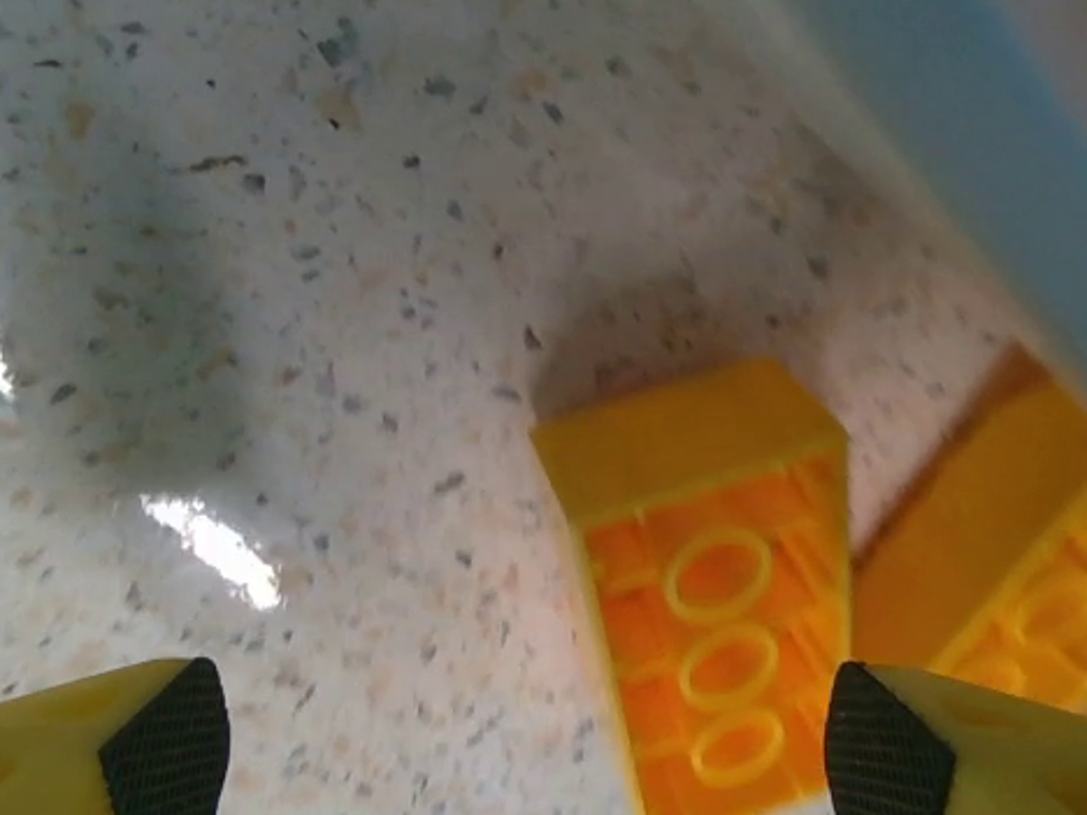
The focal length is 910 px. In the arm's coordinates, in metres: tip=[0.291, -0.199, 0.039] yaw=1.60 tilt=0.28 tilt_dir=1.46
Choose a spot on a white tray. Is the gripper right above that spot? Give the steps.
White tray: at (978, 80)
Spot straight below the gripper: (462, 528)
Gap right in the picture: about 0.061 m
Gap up in the picture: about 0.054 m
Picture right, in the arm's axes = (cos(yaw), sin(yaw)) = (cos(1.60), sin(1.60)) = (-0.029, 1.000)
Picture up, in the arm's axes = (-sin(yaw), cos(yaw)) = (-1.000, -0.029)
Move = gap right * picture right + gap up * picture up = 0.061 * (-0.029, 1.000) + 0.054 * (-1.000, -0.029) = (-0.056, 0.059) m
Goal = tip + move = (0.291, -0.199) + (-0.056, 0.059) = (0.235, -0.140) m
Distance to move = sqrt((-0.056)^2 + 0.059^2) = 0.081 m
Lined up (within 0.02 m)? 0.081 >= 0.02, so no
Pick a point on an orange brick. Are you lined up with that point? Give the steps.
Orange brick: at (714, 625)
Spot straight below the gripper: (462, 528)
Gap right in the picture: about 0.026 m
Gap up in the picture: about -0.004 m
Picture right, in the arm's axes = (cos(yaw), sin(yaw)) = (cos(1.60), sin(1.60)) = (-0.029, 1.000)
Picture up, in the arm's axes = (-sin(yaw), cos(yaw)) = (-1.000, -0.029)
Move = gap right * picture right + gap up * picture up = 0.026 * (-0.029, 1.000) + (-0.004) * (-1.000, -0.029) = (0.003, 0.026) m
Goal = tip + move = (0.291, -0.199) + (0.003, 0.026) = (0.294, -0.173) m
Distance to move = sqrt(0.003^2 + 0.026^2) = 0.026 m
Lined up (within 0.02 m)? 0.026 >= 0.02, so no
